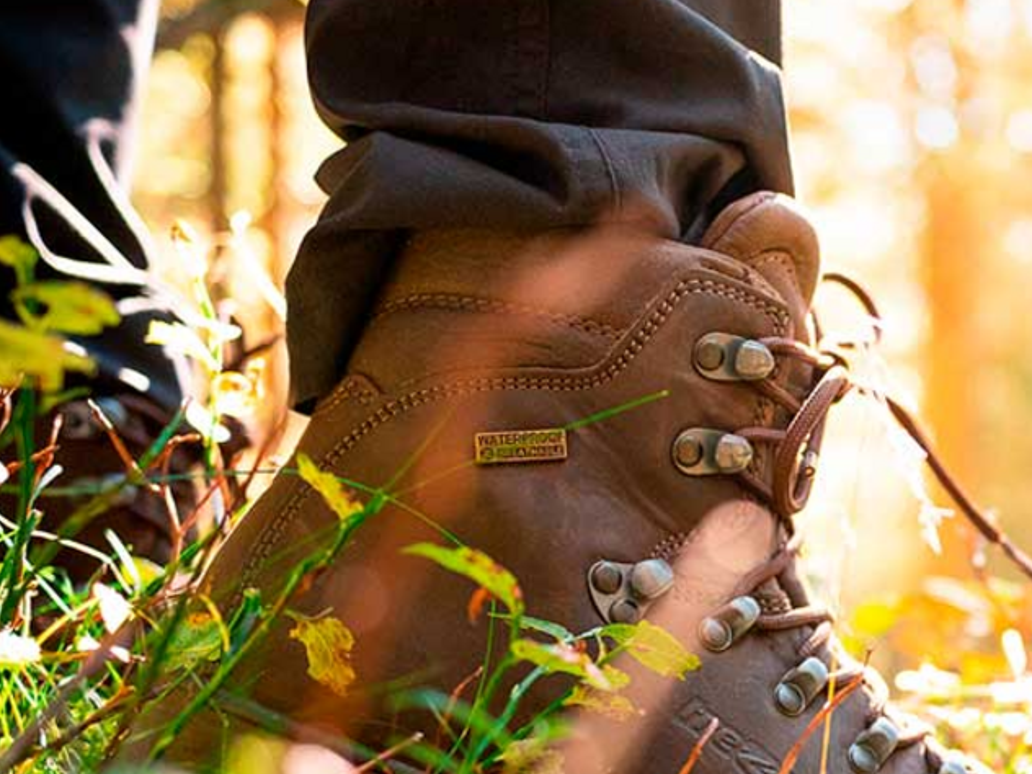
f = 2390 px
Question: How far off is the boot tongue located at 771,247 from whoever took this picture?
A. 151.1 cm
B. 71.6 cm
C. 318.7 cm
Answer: B

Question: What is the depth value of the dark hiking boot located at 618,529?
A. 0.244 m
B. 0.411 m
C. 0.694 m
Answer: C

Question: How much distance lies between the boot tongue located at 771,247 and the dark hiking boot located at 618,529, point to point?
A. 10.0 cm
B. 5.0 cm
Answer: A

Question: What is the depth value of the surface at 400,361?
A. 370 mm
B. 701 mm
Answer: B

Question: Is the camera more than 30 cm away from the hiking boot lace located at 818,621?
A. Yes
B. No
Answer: A

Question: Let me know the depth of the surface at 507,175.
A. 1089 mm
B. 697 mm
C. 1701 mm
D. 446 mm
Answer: B

